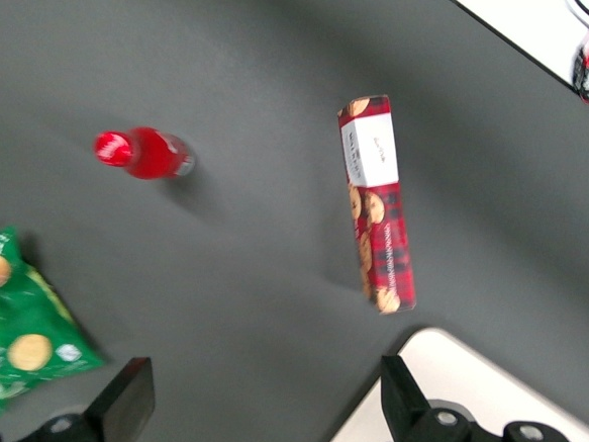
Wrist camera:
the spot at pixel (367,130)-to-spot at pixel (208,253) depth gap	6.7 cm
estimated depth of the spot at pixel (440,37)	49.2 cm
the spot at pixel (559,271) depth value	51.5 cm
distance from the spot at pixel (337,43) to the spot at pixel (140,275)	38.3 cm
depth to the spot at pixel (155,13)	47.4 cm
the spot at pixel (208,253) / the spot at pixel (155,13) distance	29.7 cm
estimated depth of the spot at pixel (337,43)	48.6 cm
sensor-to-spot at pixel (140,275) distance	50.3 cm
